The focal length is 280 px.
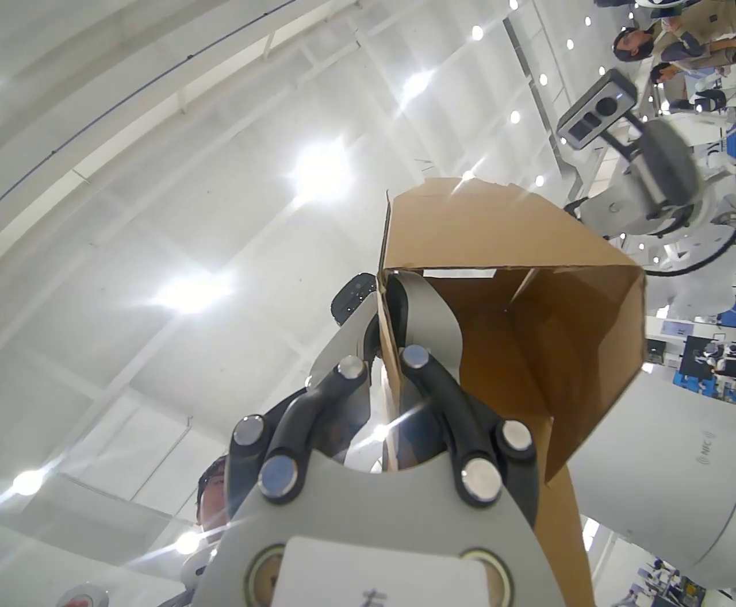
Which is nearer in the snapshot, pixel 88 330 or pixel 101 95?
pixel 101 95

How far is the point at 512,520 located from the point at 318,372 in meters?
0.061

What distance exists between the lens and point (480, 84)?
4.191 metres

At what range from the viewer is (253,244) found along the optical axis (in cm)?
402.7

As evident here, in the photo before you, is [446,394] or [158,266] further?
[158,266]

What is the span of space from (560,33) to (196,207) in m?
6.400

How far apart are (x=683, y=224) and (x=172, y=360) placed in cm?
511.3

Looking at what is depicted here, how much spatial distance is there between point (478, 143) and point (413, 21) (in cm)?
196.4

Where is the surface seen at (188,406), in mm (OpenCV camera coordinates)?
(-2869, 1833, 4139)

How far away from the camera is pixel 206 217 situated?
3.847 metres

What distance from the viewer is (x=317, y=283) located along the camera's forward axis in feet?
14.226

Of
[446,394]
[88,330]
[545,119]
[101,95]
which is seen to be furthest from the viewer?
[545,119]

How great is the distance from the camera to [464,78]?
411.2 cm

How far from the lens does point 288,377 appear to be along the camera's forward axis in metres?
4.456

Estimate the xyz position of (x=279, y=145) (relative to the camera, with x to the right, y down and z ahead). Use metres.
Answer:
(-1.342, -2.046, 3.917)

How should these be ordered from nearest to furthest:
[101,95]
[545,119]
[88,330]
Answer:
[101,95] → [88,330] → [545,119]

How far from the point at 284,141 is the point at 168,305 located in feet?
9.501

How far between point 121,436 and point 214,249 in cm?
319.3

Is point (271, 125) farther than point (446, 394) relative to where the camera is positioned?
Yes

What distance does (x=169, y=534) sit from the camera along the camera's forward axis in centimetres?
404.1

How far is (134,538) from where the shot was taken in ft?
12.928

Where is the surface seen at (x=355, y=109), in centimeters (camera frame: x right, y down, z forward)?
(-26.4, -263.4, 403.5)

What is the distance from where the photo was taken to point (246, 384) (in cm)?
430.9
